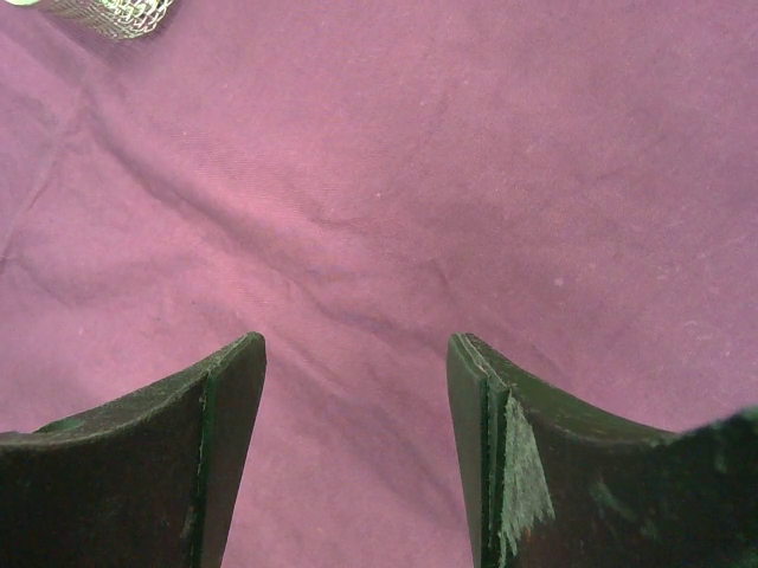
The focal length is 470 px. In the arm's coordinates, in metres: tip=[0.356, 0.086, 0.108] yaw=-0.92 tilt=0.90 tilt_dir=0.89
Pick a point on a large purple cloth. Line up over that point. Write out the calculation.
Large purple cloth: at (351, 180)
Spot straight below the gripper: (407, 319)
Offset right in the image ≈ -0.029 m
Offset up in the image ≈ 0.071 m
Image right, in the arm's axes = (cos(yaw), sin(yaw)) = (cos(-0.92), sin(-0.92)) = (0.606, -0.796)
Image up, in the arm's axes = (-sin(yaw), cos(yaw)) = (0.796, 0.606)
Move = offset right × image right + offset up × image up = -0.029 × (0.606, -0.796) + 0.071 × (0.796, 0.606) = (0.039, 0.066) m
New position = tip + move = (0.356, 0.086) + (0.039, 0.066) = (0.395, 0.152) m
Distance to move = √(0.039² + 0.066²) = 0.077 m
Lined up before moving (within 0.02 m)? 0.077 ≥ 0.02, so no
